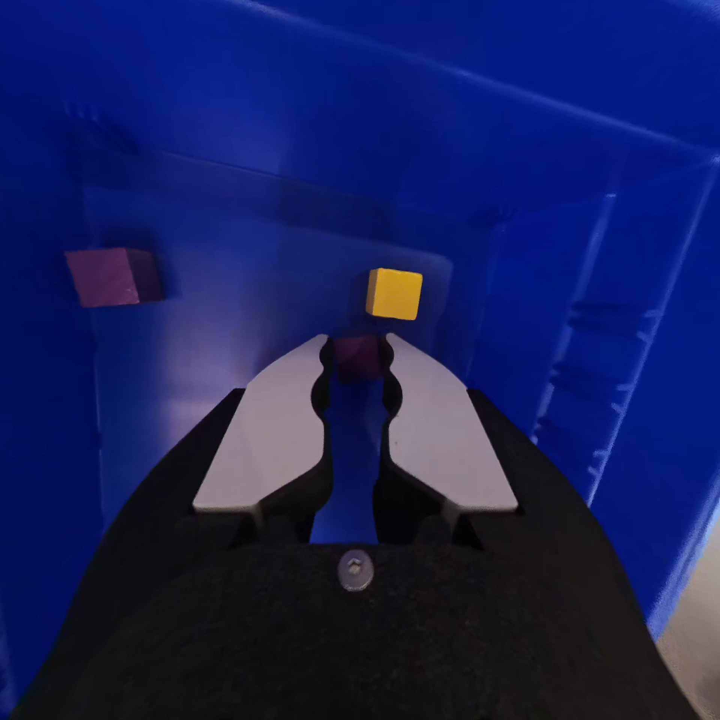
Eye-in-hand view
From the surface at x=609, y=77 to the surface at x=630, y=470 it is ten centimetres.
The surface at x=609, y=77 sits six centimetres from the camera.
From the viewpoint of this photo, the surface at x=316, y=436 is eight centimetres away.
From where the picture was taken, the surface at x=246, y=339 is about fifteen centimetres away.
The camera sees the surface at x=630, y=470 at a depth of nine centimetres.
